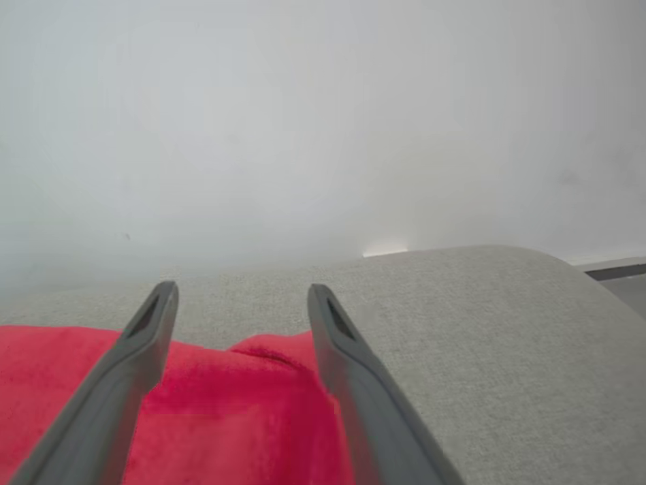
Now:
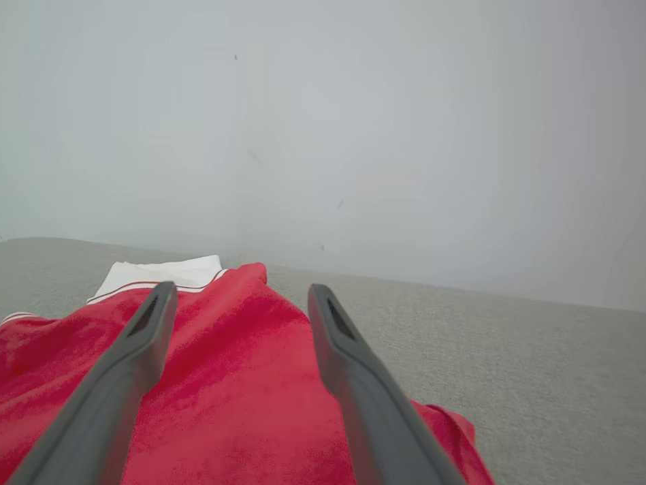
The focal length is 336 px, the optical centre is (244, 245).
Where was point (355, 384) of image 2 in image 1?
on the gripper
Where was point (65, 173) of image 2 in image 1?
out of view
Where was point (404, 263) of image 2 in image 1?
[224, 240]
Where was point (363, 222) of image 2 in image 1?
[169, 208]
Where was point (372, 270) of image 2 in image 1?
[195, 253]
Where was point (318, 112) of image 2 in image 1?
[69, 90]
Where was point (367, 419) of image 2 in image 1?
on the gripper
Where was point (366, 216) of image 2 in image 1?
[170, 202]
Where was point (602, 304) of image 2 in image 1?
[400, 238]
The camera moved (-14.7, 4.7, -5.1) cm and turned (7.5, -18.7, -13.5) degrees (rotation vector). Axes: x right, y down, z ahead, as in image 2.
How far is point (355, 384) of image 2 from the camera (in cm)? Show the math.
Match in image 1: it moves with the camera, so can't triangulate
Estimated depth: about 7.1 cm
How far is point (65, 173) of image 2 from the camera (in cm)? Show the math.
Match in image 1: out of view, so can't triangulate
Estimated depth: about 80.4 cm
